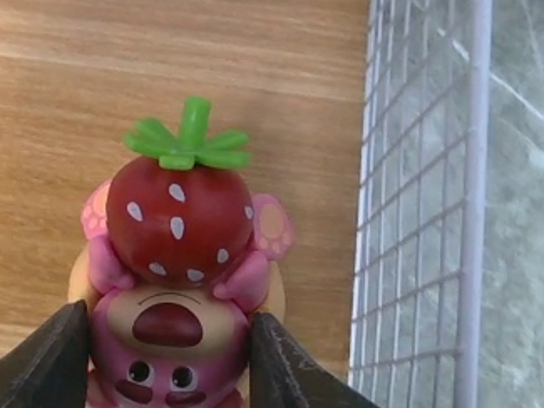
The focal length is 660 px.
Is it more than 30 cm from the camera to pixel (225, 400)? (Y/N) N
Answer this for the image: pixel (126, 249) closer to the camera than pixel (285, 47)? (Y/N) Y
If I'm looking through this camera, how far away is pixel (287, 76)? 19.7 cm from the camera.
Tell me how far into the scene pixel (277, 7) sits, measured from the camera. Close to 20.3 cm.
